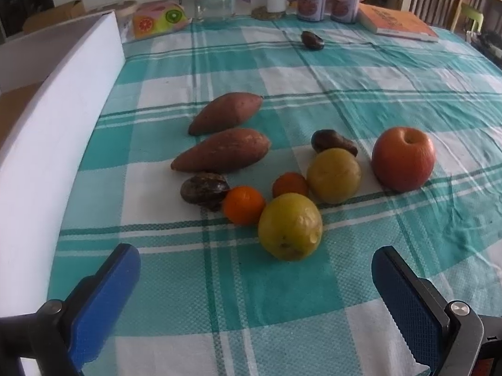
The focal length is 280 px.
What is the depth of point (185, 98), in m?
0.366
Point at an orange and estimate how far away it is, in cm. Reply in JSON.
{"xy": [243, 205], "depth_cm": 22.9}
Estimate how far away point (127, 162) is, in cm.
28.7
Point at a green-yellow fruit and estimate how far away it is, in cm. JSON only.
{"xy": [289, 227], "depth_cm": 19.6}
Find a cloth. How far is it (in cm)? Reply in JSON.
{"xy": [230, 344], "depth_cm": 17.5}
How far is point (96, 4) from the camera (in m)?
2.208
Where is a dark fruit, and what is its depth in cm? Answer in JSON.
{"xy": [325, 138], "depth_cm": 26.9}
